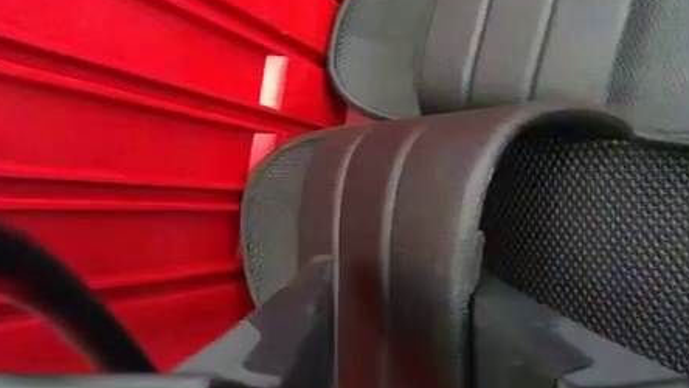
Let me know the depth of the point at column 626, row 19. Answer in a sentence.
The camera sees the point at column 626, row 19 at a depth of 15.6 centimeters.

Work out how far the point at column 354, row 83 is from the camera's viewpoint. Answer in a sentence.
The point at column 354, row 83 lies at roughly 23.1 centimeters from the camera.

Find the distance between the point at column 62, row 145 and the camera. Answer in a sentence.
From where the picture was taken, the point at column 62, row 145 is about 12.6 centimeters away.

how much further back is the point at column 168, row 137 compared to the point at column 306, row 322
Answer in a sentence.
The distance from the camera to the point at column 168, row 137 exceeds that to the point at column 306, row 322 by 8.4 centimeters.

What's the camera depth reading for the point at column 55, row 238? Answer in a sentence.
The point at column 55, row 238 sits 12.7 centimeters from the camera.

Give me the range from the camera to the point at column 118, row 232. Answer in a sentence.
The point at column 118, row 232 lies at roughly 14.4 centimeters from the camera.

